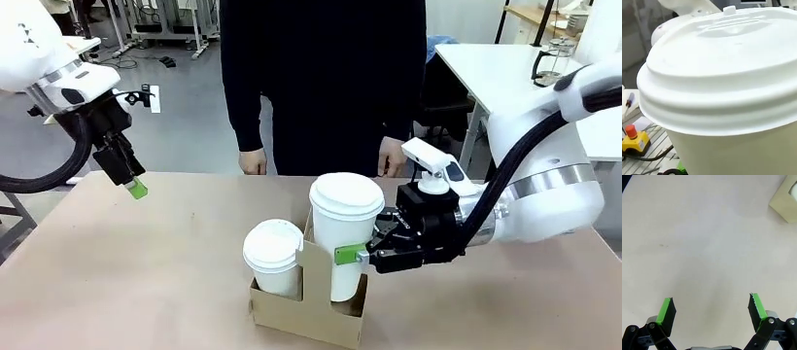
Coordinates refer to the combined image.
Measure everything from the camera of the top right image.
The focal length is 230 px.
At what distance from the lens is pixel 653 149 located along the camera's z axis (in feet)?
2.515

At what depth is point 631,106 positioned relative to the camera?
86.3 centimetres

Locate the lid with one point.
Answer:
(743, 68)

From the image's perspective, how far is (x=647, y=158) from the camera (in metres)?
0.731

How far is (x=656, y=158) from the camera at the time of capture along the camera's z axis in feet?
2.206

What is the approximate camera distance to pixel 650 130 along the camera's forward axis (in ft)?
2.899

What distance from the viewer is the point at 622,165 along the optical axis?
2.389ft
